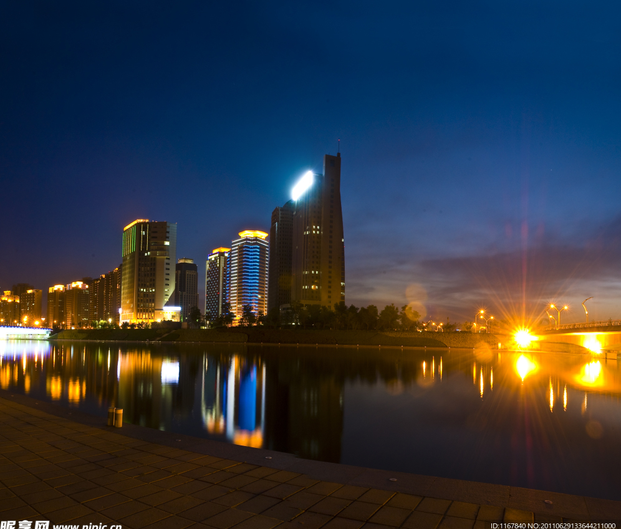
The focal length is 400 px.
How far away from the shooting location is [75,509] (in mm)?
6628

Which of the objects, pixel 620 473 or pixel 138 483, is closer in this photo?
pixel 138 483

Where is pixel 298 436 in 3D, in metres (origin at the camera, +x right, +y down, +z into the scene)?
(-0.45, 6.68, 15.31)

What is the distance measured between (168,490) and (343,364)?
42177 millimetres

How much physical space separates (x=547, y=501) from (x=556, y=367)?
5373 centimetres

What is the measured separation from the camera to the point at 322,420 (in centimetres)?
1824

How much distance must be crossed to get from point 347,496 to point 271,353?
6428 centimetres

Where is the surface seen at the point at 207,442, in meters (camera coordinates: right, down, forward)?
(-2.79, 4.83, 10.70)

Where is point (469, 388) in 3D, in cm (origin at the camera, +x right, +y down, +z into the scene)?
(1186, 932, 2960)

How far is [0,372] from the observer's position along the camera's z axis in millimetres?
32204

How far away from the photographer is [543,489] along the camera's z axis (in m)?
10.9

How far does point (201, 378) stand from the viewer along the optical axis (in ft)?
106

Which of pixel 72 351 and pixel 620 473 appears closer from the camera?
pixel 620 473

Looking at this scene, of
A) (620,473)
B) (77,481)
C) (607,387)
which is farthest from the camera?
(607,387)

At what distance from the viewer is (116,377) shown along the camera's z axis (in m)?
30.7

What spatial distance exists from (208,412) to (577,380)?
111ft

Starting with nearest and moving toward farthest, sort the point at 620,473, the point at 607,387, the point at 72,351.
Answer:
the point at 620,473 → the point at 607,387 → the point at 72,351

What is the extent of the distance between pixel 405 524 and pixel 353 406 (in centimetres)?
1578

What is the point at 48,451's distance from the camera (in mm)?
9738

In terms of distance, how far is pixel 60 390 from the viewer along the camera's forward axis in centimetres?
2376

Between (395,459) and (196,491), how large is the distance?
26.1 ft

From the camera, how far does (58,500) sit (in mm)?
6981

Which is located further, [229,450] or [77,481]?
[229,450]
